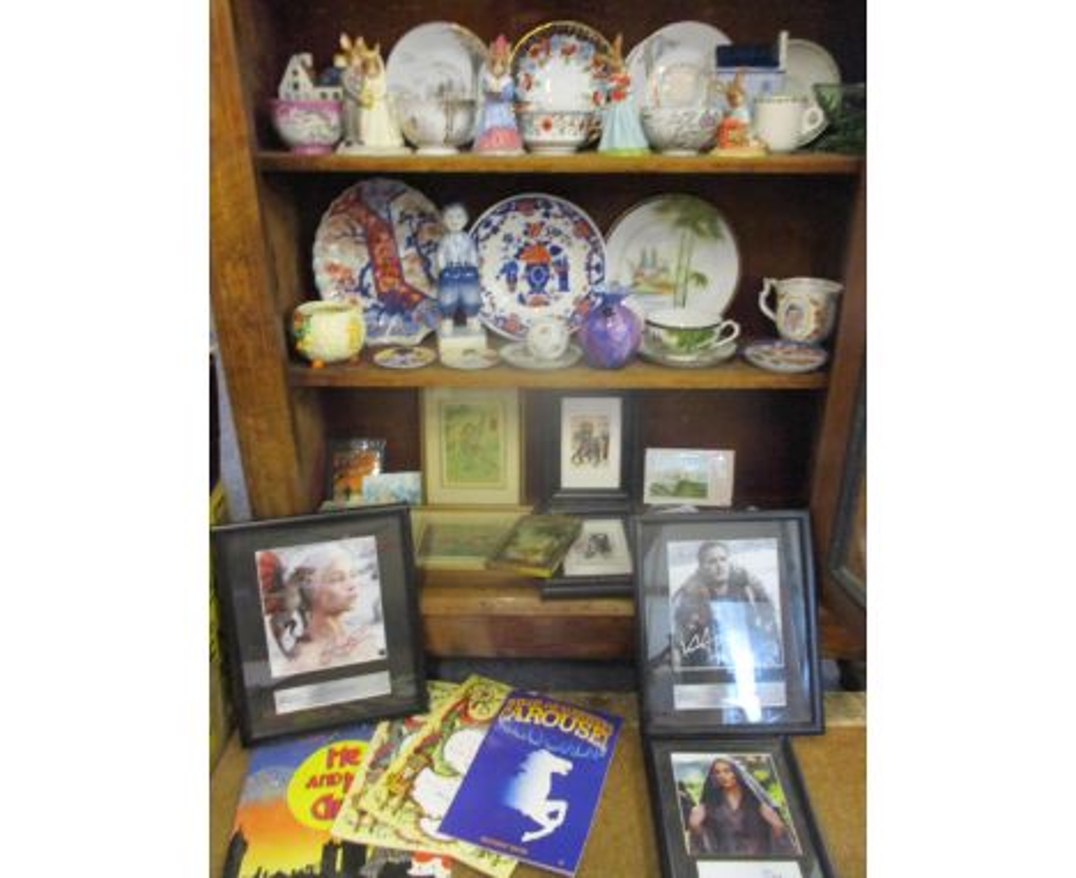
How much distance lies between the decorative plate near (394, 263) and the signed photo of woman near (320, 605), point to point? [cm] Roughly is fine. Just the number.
65
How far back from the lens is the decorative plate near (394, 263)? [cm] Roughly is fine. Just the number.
246
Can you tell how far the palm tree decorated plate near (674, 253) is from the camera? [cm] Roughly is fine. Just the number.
246
